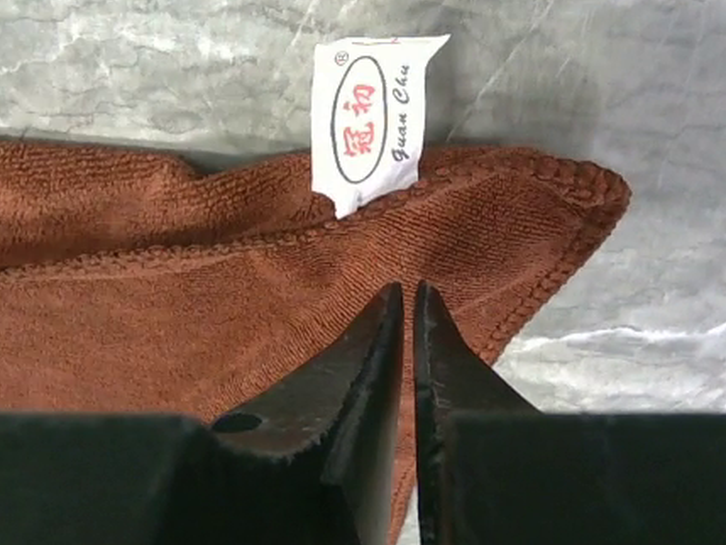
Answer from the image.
Of the towel near (132, 275) and the white label near (371, 121), which sits deeper in the scene?
Answer: The more distant is the towel.
Camera distance of point (400, 313) in m? Roughly is fine.
Answer: Looks like 0.14 m.
What's the depth of point (657, 374) in this frame in m? Roughly is fine.
Answer: I'd say 0.20 m.
How far away from the viewer does point (434, 165) sit in m? Roughly is fine.
Answer: Around 0.15 m.
is the camera less than 0.06 m away from point (577, 34)
True or false?
Answer: False
